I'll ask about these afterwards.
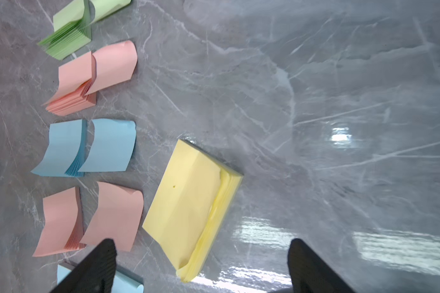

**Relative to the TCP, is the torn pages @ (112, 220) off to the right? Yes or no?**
no

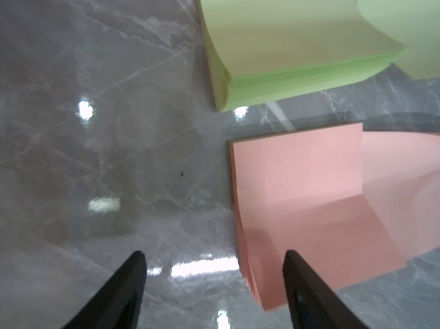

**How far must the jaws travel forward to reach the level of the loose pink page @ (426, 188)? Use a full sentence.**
Along where the gripper points, the separation between its tips and the loose pink page @ (426, 188) is 4.6 cm.

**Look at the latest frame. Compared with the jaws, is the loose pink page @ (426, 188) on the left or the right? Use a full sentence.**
Measured against the claw, the loose pink page @ (426, 188) lies right.

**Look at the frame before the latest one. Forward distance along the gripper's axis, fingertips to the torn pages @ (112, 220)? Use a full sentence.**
The forward distance from the fingertips along the gripper's axis to the torn pages @ (112, 220) is 12.5 cm.

